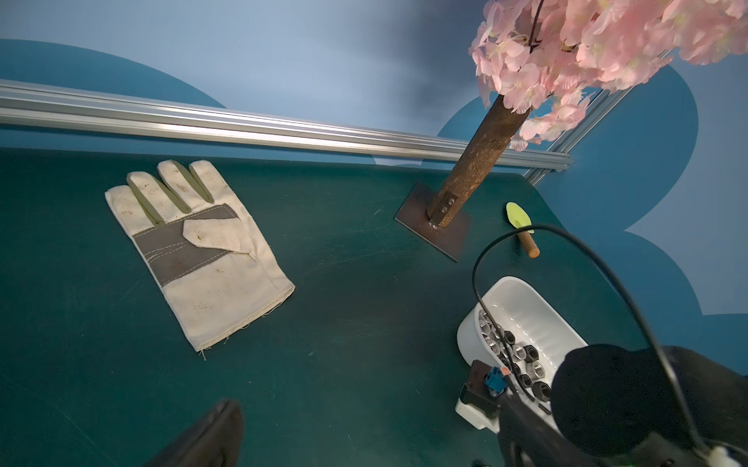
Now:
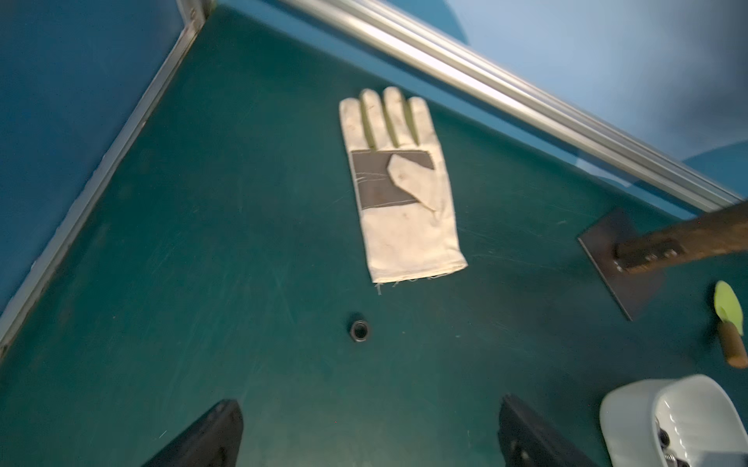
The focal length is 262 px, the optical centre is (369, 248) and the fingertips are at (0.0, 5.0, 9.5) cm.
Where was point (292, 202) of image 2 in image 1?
[65, 317]
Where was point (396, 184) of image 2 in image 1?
[198, 245]
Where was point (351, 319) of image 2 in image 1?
[182, 402]
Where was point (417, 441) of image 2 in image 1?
out of view
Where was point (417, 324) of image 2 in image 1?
[263, 365]
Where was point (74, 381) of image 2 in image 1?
out of view
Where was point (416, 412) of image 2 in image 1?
[288, 452]
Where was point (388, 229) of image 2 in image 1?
[201, 291]
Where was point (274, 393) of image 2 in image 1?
out of view
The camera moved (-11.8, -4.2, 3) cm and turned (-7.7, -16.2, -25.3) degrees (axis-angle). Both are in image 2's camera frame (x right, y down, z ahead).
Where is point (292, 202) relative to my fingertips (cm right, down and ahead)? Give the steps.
Match in image 1: (65, 317)
Lens distortion: small
Corrected for the turn = (65, 317) rotated by (7.7, 16.2, 25.3) degrees = (203, 178)
Parallax in x = 203 − 292 = -89 px
Pixels from centre = 203 − 369 = -166 px
Depth = (focal length × move right − pixels from centre × move ahead) ÷ parallax = (262 × (-11.8) − (-166) × 3) ÷ (-89) = (-3091.6 − (-498)) ÷ (-89) = -2593.6 ÷ (-89) = 29.1 cm
Right of the camera ≈ -8.6 cm
Down from the camera ≈ -4.8 cm
From the fingertips = (right, down, depth) − fingertips = (-8.6, -4.8, 29.1) − (0.0, 5.0, 9.5) = (-8.6, -9.8, 19.6) cm
Would the fingertips close on that exact spot? no
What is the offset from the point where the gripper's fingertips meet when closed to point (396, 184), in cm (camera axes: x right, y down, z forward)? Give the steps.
Match in image 1: (198, 245)
Lens distortion: small
Corrected for the turn = (198, 245) rotated by (7.7, 16.2, 25.3) degrees = (307, 162)
Parallax in x = 307 − 396 = -89 px
Pixels from centre = 307 − 369 = -62 px
Depth = (focal length × move right − pixels from centre × move ahead) ÷ parallax = (262 × (-11.8) − (-62) × 3) ÷ (-89) = (-3091.6 − (-186)) ÷ (-89) = -2905.6 ÷ (-89) = 32.6 cm
Right of the camera ≈ 3.4 cm
Down from the camera ≈ -7.5 cm
From the fingertips = (right, down, depth) − fingertips = (3.4, -7.5, 32.6) − (0.0, 5.0, 9.5) = (3.4, -12.5, 23.1) cm
Would the fingertips close on that exact spot? no
